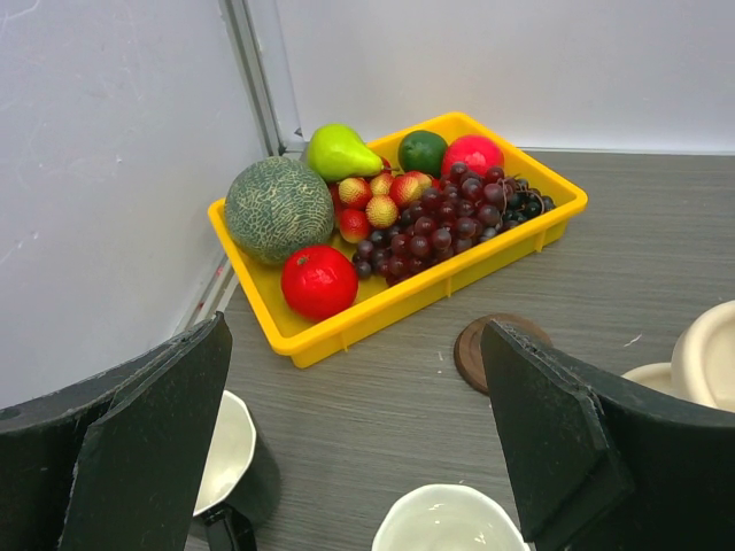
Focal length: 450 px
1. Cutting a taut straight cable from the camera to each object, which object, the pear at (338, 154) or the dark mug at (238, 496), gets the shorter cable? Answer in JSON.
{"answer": "the dark mug"}
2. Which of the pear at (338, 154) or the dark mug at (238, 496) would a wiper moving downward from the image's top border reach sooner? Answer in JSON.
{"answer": "the pear"}
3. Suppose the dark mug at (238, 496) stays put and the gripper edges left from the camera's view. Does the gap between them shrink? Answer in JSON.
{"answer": "yes"}
